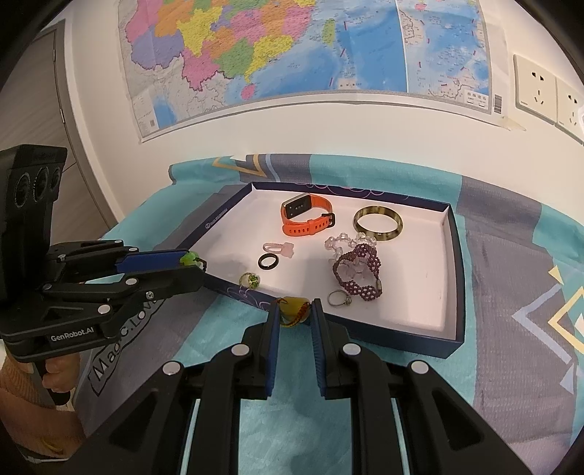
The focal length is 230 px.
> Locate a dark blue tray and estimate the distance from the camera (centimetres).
(458, 274), 16 cm
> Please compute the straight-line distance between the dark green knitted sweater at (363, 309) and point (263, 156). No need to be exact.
Dark green knitted sweater not visible.
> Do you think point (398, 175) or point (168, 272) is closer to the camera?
Point (168, 272).
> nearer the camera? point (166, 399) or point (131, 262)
Point (166, 399).
